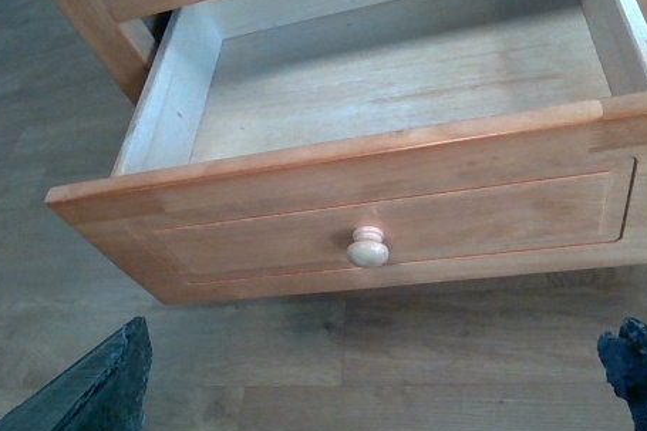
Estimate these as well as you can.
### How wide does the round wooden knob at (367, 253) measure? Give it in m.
about 0.021 m

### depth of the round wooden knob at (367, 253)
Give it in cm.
about 33.0 cm

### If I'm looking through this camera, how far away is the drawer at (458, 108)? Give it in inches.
about 16.9 in

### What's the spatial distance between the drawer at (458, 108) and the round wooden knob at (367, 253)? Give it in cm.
about 16.2 cm

